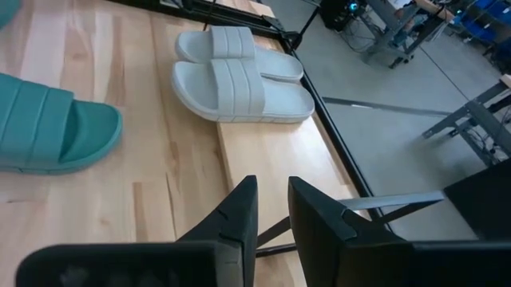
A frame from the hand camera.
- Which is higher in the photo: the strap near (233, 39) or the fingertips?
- The strap near (233, 39)
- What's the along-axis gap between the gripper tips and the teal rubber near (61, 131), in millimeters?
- 177 millimeters
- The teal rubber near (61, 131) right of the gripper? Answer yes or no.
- No
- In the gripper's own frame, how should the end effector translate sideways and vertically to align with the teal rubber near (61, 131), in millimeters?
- 226 millimeters to the left, 35 millimeters down
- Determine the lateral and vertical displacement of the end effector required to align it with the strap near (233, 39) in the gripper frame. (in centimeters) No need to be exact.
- 5 centimeters to the left, 6 centimeters up
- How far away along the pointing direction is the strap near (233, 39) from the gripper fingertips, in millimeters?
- 383 millimeters
